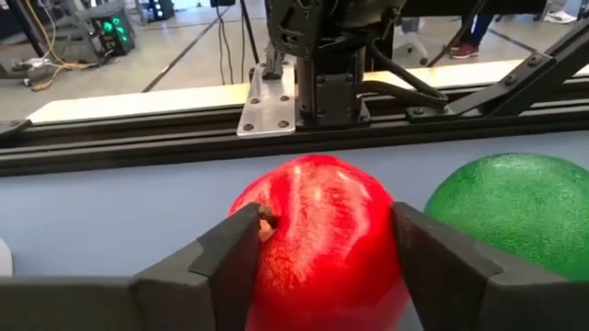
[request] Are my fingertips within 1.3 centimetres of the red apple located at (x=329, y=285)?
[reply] no
